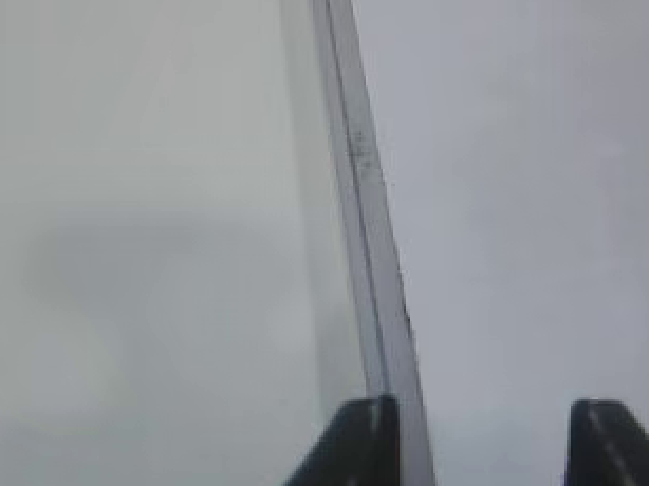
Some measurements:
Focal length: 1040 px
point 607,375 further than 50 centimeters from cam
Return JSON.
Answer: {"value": false}
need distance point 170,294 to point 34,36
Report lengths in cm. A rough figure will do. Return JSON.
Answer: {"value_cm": 16}
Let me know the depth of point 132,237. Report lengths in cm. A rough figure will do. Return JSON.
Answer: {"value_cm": 39}
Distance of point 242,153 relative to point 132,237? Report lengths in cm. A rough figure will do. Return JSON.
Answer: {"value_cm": 5}
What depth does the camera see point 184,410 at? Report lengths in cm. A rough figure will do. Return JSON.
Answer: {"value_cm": 34}
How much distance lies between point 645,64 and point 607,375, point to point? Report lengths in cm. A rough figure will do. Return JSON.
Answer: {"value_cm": 14}
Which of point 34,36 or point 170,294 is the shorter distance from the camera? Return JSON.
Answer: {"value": "point 170,294"}
